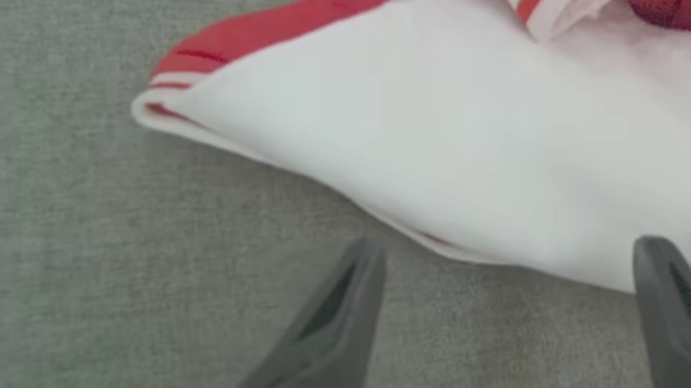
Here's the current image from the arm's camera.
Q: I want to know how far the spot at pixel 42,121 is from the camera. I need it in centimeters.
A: 14.3 cm
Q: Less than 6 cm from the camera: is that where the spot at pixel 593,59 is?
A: no
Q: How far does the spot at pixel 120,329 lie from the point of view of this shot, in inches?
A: 5.0 in
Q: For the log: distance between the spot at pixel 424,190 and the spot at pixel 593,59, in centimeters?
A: 4.4 cm
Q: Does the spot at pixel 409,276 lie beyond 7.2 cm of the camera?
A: yes
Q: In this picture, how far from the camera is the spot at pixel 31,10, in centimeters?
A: 15.5 cm
